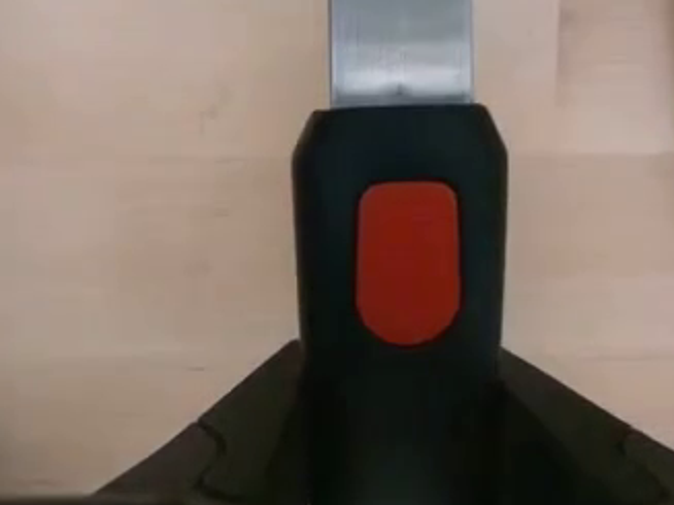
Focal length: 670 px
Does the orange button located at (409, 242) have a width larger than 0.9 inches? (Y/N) N.
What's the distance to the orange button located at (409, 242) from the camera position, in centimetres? 8.1
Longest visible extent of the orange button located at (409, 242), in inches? 0.8
